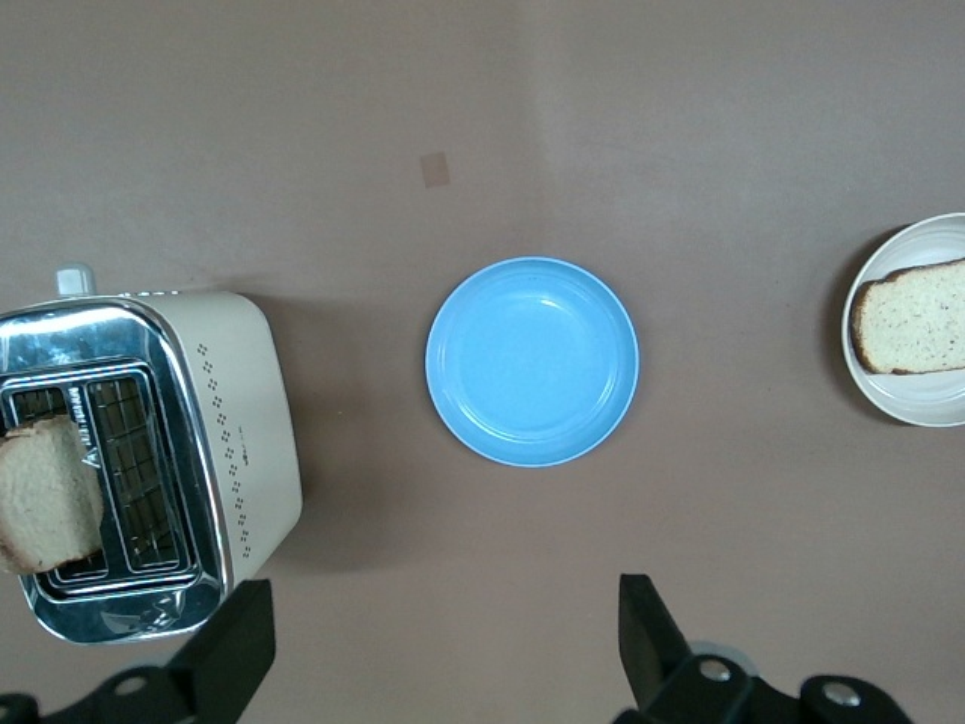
How far ahead along the tool axis is the bread slice at (52,498) from the TCP?
Answer: Approximately 0.223 meters
Can you confirm the blue plate at (531,353) lies to the right of the end effector? Write 1 for yes and 0 for no.
Answer: 1
How much further along its pointing direction must the tool tip go to reach the level of the toaster at (166,377)?
Answer: Approximately 0.230 meters
Could you tell me how far to the left or right the bread slice at (52,498) is from the fingers?
Answer: 0.284 meters to the left
How far is the blue plate at (531,353) beyond where the jaws currently end, along the gripper axis?
Answer: Approximately 0.399 meters
How big is the sideways gap from the hand to the toaster at (166,377), and which way?
Answer: 0.206 meters to the left
How far is the toaster at (166,377) displaced vertically from the end effector's aim, in the end effector frame?
Answer: 0.036 meters up
